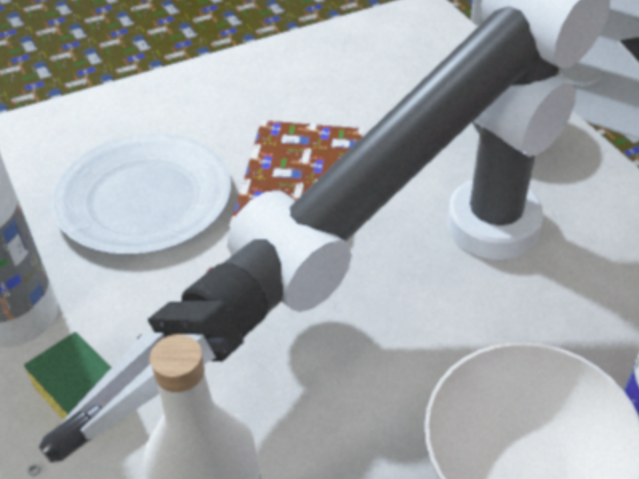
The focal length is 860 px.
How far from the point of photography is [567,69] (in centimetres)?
272.5

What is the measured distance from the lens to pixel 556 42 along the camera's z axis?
30.17 inches

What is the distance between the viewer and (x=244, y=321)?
763 mm

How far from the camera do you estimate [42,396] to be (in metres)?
0.857

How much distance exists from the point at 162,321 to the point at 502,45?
39.2cm

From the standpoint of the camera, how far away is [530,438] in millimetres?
808

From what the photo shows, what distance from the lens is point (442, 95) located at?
792 mm

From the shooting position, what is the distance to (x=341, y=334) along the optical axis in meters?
0.905

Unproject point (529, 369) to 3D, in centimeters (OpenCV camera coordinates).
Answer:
(20.4, 12.6, 82.3)

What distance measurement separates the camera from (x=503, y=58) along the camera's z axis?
2.578ft

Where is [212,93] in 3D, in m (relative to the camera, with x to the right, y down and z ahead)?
(-0.144, -0.198, 1.190)

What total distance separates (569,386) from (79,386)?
0.461 m

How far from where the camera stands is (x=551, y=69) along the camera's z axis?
819 millimetres

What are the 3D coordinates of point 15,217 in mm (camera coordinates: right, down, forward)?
(-277, -21, 822)
